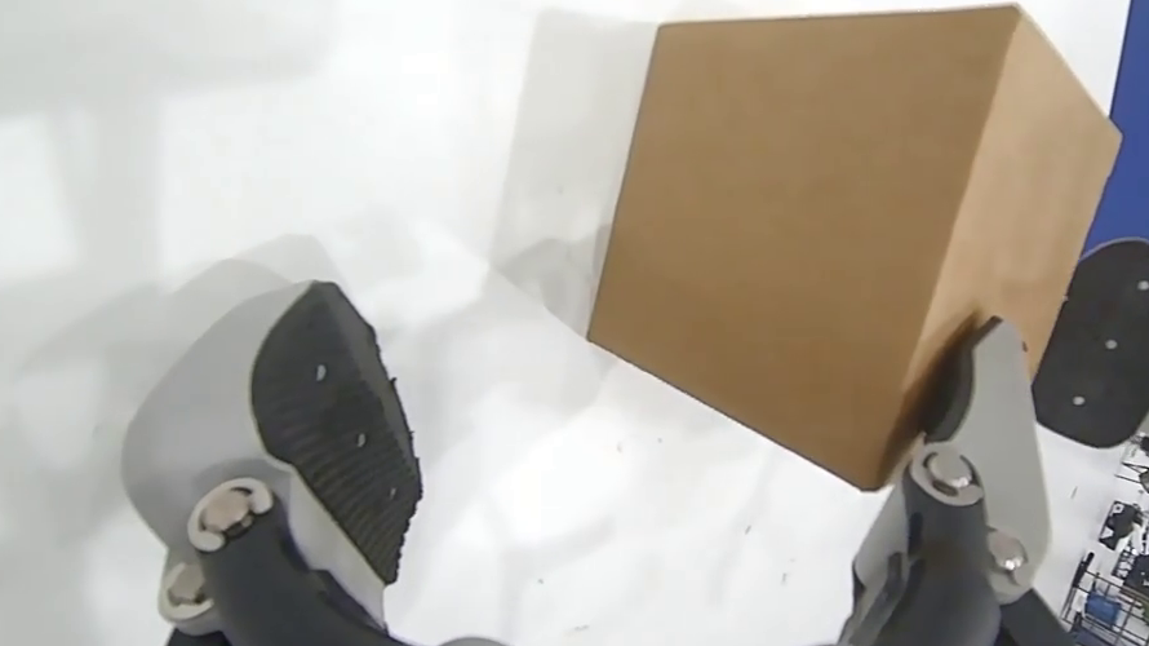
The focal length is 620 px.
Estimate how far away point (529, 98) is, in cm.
13.1
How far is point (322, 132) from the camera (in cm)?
10.6
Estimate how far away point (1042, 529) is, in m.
0.084
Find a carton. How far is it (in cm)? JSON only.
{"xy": [834, 229], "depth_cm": 11.4}
